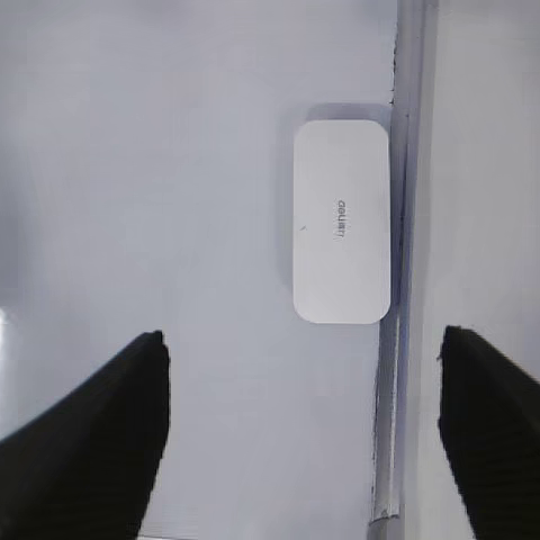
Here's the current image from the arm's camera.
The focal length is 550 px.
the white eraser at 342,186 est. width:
6.0 cm
